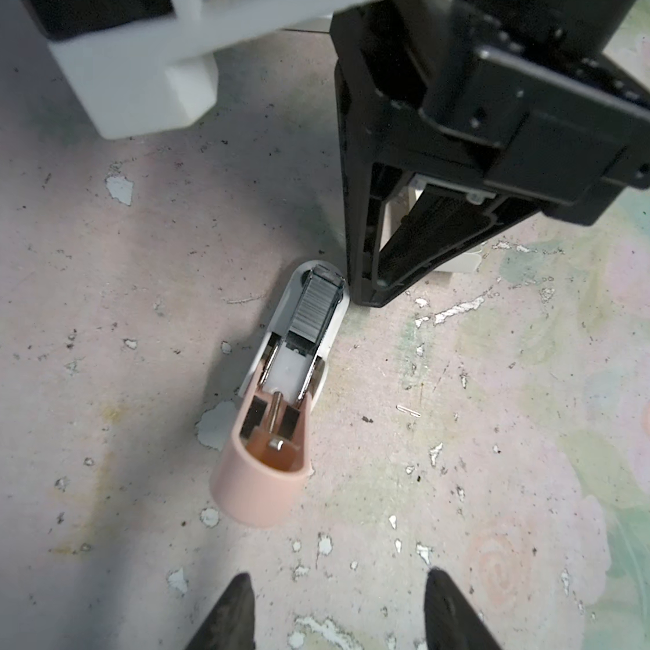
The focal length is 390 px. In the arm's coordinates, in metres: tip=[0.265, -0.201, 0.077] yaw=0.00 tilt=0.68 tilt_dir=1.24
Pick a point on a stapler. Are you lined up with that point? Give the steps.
Stapler: at (263, 484)
Going straight down, the gripper lands at: (289, 527)
Error right in the picture ≈ -0.018 m
Error up in the picture ≈ 0.023 m
Picture right, in the arm's axes = (cos(yaw), sin(yaw)) = (cos(0.00), sin(0.00)) = (1.000, 0.000)
Picture up, in the arm's axes = (-sin(yaw), cos(yaw)) = (0.000, 1.000)
Move = error right × picture right + error up × picture up = -0.018 × (1.000, 0.000) + 0.023 × (0.000, 1.000) = (-0.018, 0.023) m
Goal = tip + move = (0.265, -0.201) + (-0.018, 0.023) = (0.247, -0.178) m
Distance to move = √((-0.018)² + 0.023²) = 0.029 m
Lined up (within 0.02 m)? 0.029 ≥ 0.02, so no
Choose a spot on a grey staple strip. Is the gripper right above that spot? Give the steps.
Grey staple strip: at (315, 302)
Going straight down, the gripper lands at: (289, 527)
Error right in the picture ≈ 0.007 m
Error up in the picture ≈ 0.086 m
Picture right, in the arm's axes = (cos(yaw), sin(yaw)) = (cos(0.00), sin(0.00)) = (1.000, 0.000)
Picture up, in the arm's axes = (-sin(yaw), cos(yaw)) = (0.000, 1.000)
Move = error right × picture right + error up × picture up = 0.007 × (1.000, 0.000) + 0.086 × (0.000, 1.000) = (0.007, 0.086) m
Goal = tip + move = (0.265, -0.201) + (0.007, 0.086) = (0.272, -0.115) m
Distance to move = √(0.007² + 0.086²) = 0.086 m
Lined up (within 0.02 m)? 0.086 ≥ 0.02, so no
